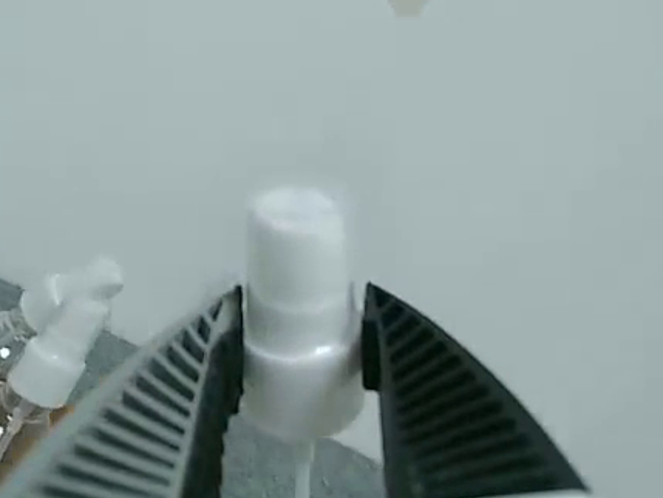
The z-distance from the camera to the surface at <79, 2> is 393 mm.
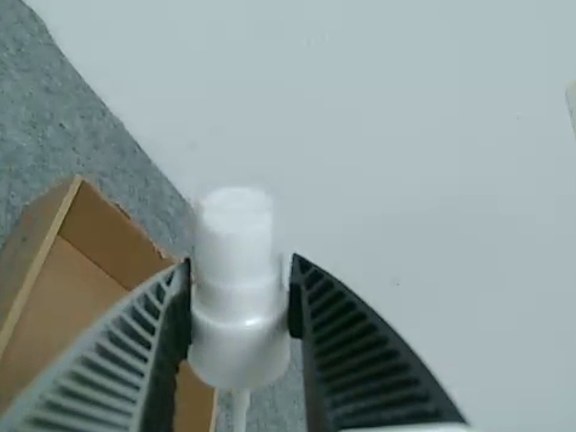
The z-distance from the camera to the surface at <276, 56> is 487 mm.
